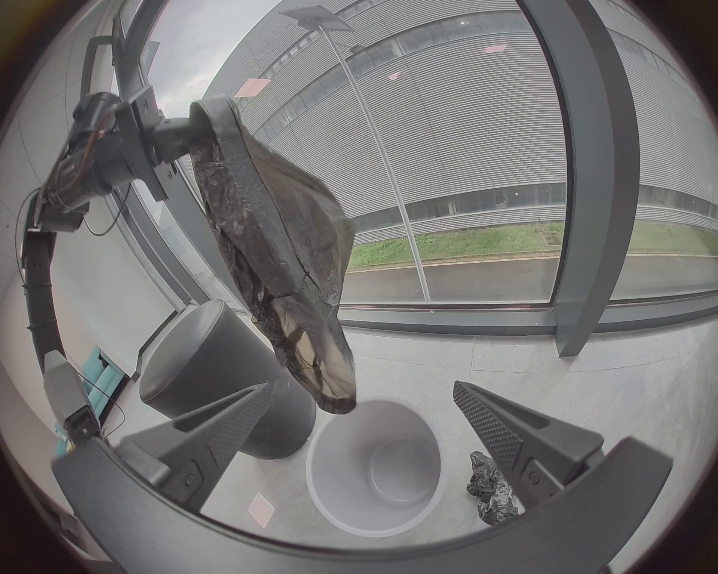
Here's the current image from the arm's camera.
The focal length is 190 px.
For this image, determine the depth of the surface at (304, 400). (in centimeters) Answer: Its depth is about 51.4 cm.
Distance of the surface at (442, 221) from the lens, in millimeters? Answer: I'd estimate 472 mm.
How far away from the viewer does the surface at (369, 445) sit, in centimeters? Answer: Looks like 38.3 cm.
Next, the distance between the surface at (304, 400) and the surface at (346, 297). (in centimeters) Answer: That's roughly 46.5 cm.
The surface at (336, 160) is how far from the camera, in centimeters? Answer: 46.8 cm, roughly.
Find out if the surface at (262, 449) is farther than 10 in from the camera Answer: yes
